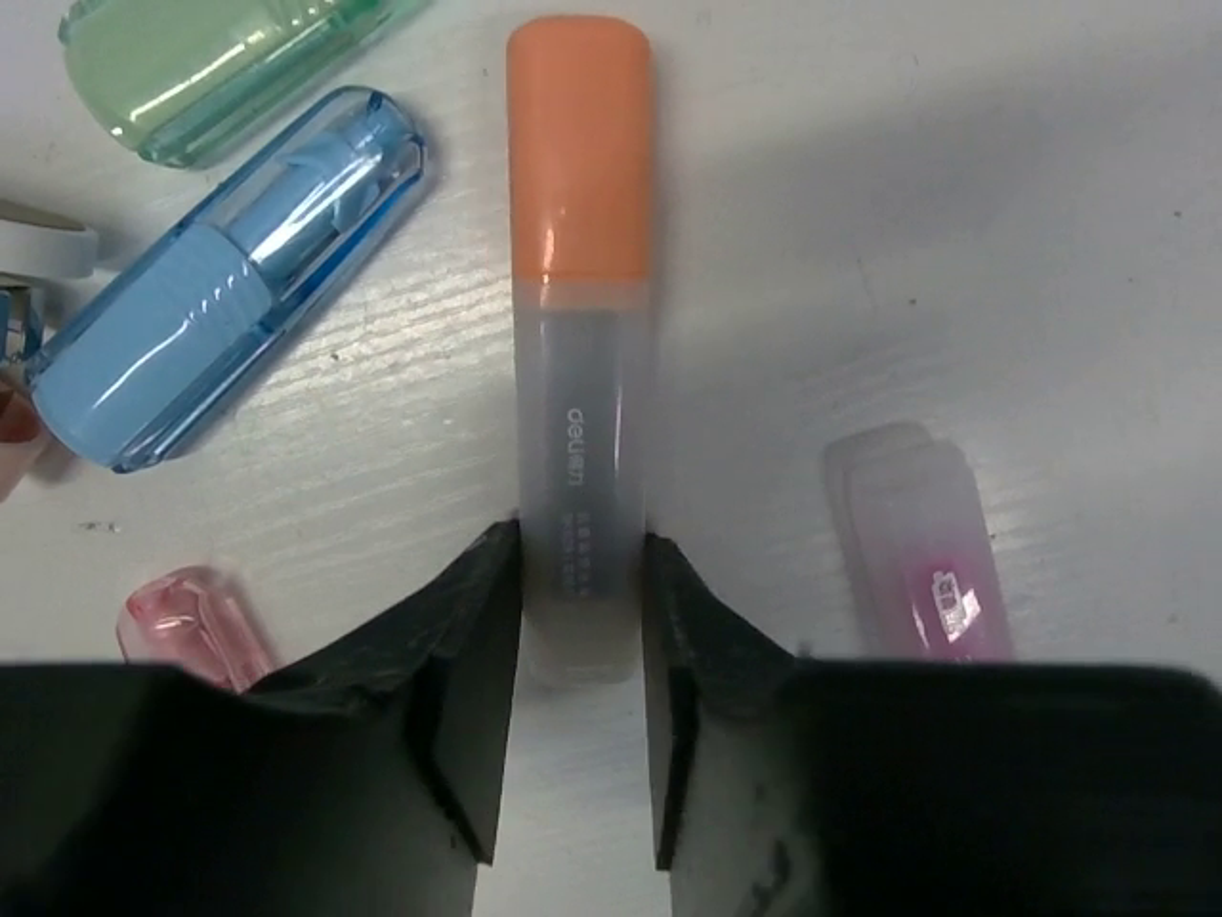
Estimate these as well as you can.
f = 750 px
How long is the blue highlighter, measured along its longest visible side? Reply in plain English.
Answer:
The object referred to as the blue highlighter is roughly 8.3 cm long.
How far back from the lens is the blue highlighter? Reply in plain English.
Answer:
By my estimate, the blue highlighter is 13.0 cm from the camera.
